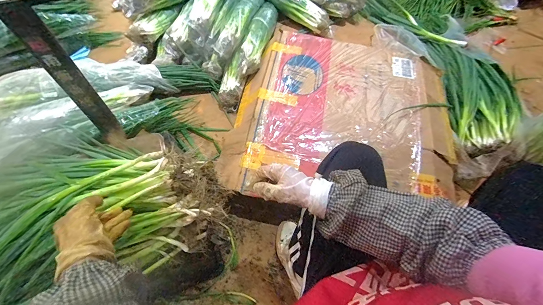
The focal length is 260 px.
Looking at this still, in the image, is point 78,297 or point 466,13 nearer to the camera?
point 78,297

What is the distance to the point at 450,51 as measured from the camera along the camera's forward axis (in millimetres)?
1151

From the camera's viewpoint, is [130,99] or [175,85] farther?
[175,85]

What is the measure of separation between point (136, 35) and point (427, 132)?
1165 mm

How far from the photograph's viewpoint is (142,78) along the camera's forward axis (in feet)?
3.259

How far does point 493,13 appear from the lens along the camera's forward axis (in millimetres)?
1466

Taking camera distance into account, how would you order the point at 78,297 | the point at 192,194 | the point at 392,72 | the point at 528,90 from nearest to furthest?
the point at 78,297 < the point at 192,194 < the point at 392,72 < the point at 528,90

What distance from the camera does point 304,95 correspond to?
36.11 inches

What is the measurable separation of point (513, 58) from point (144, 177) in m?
1.725

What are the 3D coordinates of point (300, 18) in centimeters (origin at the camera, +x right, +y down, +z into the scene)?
(14.4, -67.2, 130.3)

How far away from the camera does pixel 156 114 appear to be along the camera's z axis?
0.872m

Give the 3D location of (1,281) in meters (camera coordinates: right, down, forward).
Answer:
(-0.465, 0.223, 0.450)

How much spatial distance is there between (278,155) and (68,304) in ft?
1.983

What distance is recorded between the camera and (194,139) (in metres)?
1.000

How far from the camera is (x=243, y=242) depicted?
32.23 inches

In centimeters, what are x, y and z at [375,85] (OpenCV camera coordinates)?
(38.1, -24.3, 95.3)

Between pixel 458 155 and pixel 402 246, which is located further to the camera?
pixel 458 155

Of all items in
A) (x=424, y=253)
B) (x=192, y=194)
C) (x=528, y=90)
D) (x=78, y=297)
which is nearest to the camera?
(x=78, y=297)

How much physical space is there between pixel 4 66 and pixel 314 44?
1265mm

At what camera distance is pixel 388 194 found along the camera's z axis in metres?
0.398

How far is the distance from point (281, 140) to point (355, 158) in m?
0.346

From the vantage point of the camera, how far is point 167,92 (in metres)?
1.037

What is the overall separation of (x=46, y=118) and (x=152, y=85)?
34.8 centimetres
